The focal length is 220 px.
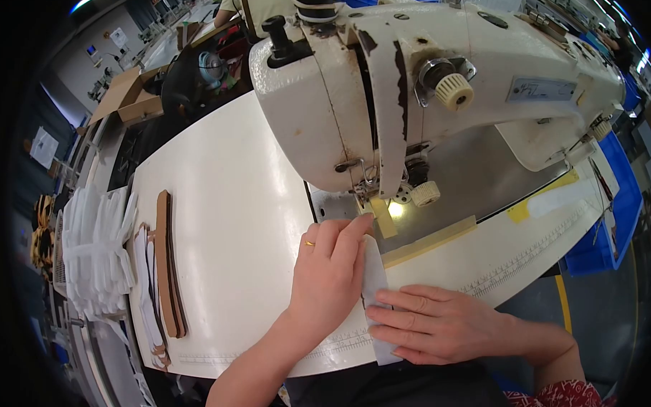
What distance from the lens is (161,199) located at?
14.66 inches

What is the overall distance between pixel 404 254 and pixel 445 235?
5.7 centimetres

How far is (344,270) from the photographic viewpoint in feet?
0.634

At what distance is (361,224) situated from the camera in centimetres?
21.6

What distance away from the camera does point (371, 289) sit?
24.0 cm

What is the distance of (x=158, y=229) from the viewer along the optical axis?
349 mm

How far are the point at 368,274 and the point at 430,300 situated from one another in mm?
80

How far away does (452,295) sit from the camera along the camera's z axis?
0.196 metres

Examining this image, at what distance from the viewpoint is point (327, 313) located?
19.0cm

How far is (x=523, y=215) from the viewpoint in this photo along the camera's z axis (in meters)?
0.218

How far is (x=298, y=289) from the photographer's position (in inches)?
8.45

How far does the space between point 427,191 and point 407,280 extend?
0.475 feet

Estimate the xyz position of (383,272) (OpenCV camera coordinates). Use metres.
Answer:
(0.067, 0.082, 0.245)

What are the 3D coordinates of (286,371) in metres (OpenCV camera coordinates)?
(-0.052, 0.193, 0.199)

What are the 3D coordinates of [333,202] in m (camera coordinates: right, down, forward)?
(0.010, -0.001, 0.292)

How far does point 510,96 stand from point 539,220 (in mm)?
252
